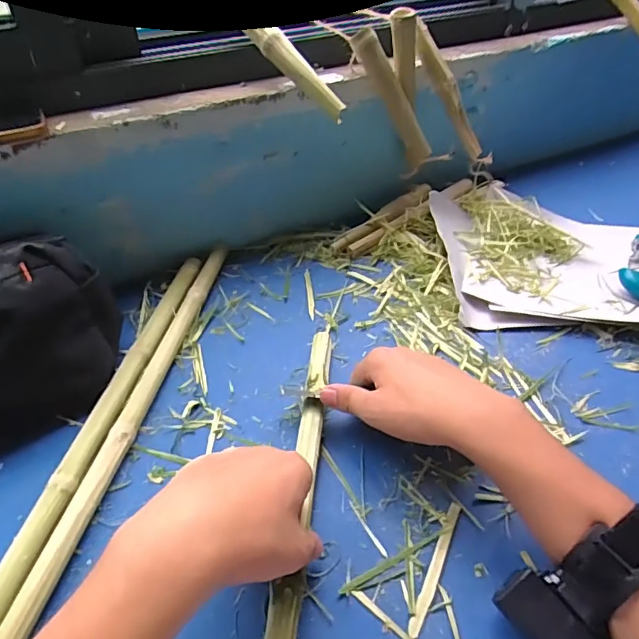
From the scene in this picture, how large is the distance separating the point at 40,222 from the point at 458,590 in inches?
19.91

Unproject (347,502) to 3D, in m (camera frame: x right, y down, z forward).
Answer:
(0.022, 0.145, 0.398)

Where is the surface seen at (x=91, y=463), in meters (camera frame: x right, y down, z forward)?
(-0.185, 0.117, 0.407)

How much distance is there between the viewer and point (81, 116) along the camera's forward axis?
0.510 m

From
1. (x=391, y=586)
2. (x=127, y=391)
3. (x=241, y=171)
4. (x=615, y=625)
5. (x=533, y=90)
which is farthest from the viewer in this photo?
(x=533, y=90)

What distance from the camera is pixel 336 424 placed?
1.478 ft

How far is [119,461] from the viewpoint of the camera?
41.6 centimetres

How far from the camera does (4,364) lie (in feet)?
1.352

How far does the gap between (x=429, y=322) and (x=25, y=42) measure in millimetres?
490

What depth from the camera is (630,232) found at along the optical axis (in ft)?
2.150

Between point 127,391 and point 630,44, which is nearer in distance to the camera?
point 127,391

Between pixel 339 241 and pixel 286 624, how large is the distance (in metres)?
0.439

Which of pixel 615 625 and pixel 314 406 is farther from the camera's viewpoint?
pixel 314 406

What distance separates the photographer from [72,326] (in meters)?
0.450

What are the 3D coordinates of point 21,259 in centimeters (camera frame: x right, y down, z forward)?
(-25.0, -5.1, 42.3)

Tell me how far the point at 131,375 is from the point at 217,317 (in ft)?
0.382

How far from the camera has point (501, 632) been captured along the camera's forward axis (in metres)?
0.334

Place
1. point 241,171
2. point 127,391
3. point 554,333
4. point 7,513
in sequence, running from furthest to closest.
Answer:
point 241,171 → point 554,333 → point 127,391 → point 7,513

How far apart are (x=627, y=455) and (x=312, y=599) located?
0.955ft

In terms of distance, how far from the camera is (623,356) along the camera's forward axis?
0.512m

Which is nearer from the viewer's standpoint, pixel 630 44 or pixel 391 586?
pixel 391 586

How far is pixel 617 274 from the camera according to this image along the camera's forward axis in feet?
1.913

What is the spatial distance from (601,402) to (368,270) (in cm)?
28.6
